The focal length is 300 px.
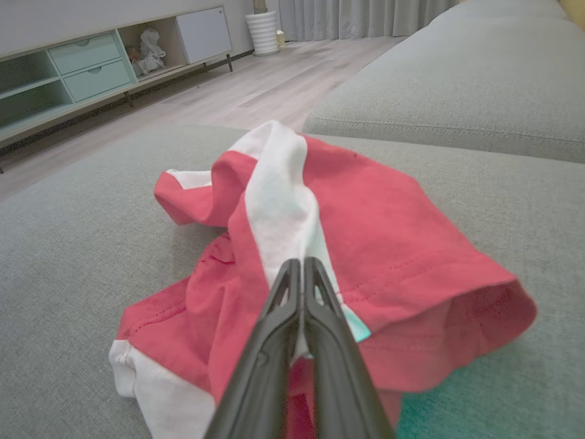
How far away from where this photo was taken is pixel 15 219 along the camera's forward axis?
13.17 inches

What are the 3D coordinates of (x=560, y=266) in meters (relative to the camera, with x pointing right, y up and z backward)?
(0.154, -0.026, -0.164)

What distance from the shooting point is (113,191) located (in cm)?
33.8

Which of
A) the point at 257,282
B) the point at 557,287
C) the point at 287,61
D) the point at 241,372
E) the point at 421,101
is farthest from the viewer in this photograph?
the point at 287,61

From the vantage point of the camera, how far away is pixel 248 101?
1.975 m

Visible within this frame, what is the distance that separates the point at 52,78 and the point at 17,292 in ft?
6.745

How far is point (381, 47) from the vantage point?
2814mm

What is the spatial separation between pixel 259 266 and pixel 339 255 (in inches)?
1.22

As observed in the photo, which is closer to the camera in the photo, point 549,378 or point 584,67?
point 549,378

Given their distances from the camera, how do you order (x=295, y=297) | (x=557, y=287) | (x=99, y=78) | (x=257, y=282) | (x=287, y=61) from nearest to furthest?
(x=295, y=297) → (x=257, y=282) → (x=557, y=287) → (x=99, y=78) → (x=287, y=61)

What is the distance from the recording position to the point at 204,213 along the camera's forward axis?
0.176 metres

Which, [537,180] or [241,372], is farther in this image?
[537,180]

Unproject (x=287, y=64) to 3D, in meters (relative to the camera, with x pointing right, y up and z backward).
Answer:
(-0.044, 1.353, -2.740)

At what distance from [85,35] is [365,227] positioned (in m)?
2.328

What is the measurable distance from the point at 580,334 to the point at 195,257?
22.8 centimetres

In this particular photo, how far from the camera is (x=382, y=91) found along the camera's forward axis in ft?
1.847

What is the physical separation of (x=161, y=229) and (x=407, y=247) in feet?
0.691

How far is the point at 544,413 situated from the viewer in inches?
4.29

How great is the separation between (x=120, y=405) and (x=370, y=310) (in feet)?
0.460

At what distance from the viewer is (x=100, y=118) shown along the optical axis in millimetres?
2153

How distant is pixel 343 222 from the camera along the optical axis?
0.409 ft

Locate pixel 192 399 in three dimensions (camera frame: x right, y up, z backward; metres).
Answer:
(-0.044, -0.079, -0.126)
